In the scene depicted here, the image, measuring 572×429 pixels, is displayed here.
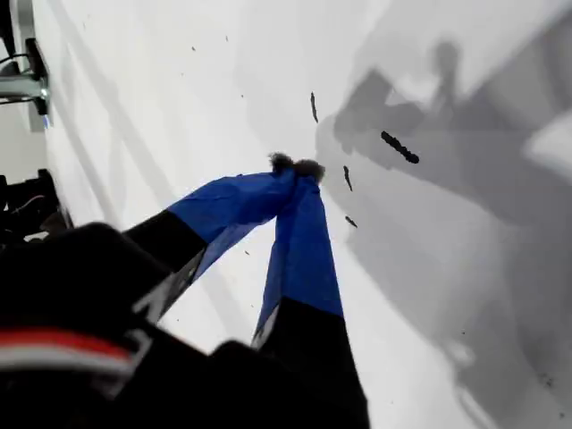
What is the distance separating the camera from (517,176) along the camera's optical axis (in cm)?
13.5

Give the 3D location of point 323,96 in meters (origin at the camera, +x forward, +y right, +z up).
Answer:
(0.193, 0.018, 0.052)

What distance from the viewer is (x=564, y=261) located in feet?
0.43

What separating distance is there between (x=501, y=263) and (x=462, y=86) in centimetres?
5.9

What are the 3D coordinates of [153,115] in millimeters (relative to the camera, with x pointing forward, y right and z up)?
(353, -104, 80)

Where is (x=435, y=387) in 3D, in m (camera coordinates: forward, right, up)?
(0.183, 0.063, -0.072)

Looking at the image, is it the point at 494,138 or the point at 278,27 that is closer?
the point at 494,138

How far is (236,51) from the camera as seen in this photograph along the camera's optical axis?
0.774ft

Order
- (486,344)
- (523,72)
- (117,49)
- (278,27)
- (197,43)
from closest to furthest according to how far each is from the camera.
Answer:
(523,72) → (486,344) → (278,27) → (197,43) → (117,49)

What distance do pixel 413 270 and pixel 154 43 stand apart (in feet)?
0.80

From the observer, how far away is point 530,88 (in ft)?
0.41

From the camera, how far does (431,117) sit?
0.15m

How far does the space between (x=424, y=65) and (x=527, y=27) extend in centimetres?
3.4

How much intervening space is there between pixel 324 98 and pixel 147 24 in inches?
7.27

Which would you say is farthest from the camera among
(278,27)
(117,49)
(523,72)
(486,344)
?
(117,49)

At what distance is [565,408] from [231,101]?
8.22 inches

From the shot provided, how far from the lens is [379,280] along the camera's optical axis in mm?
193

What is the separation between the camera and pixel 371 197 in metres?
0.18

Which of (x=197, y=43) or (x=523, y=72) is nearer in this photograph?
(x=523, y=72)

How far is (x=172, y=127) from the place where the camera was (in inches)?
12.94

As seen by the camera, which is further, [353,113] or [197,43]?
[197,43]

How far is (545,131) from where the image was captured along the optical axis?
0.13 meters

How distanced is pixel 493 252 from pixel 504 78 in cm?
5.6
